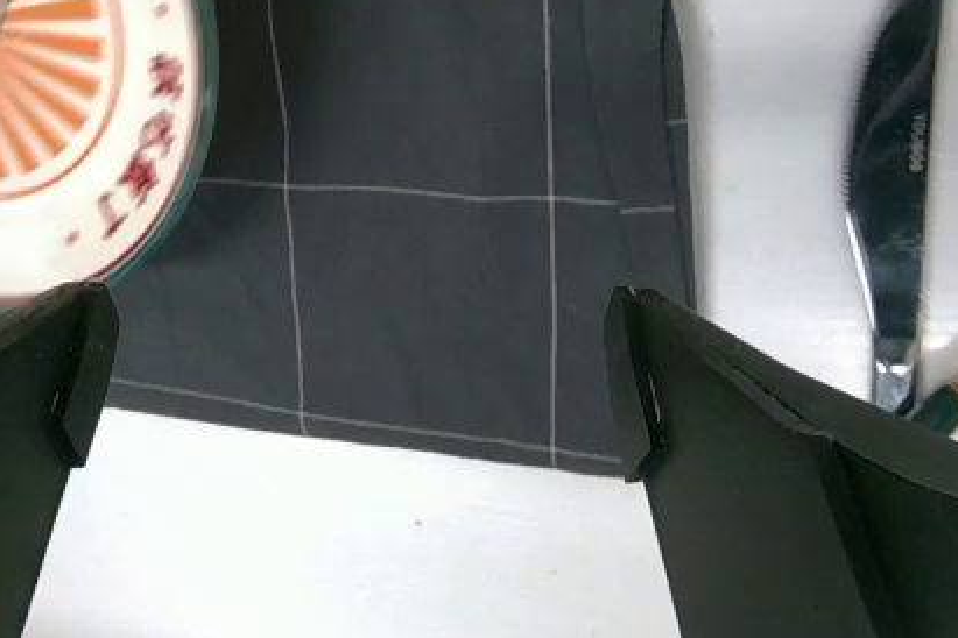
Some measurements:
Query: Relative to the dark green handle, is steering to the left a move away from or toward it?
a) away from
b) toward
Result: a) away from
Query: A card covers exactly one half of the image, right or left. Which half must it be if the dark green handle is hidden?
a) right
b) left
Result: a) right
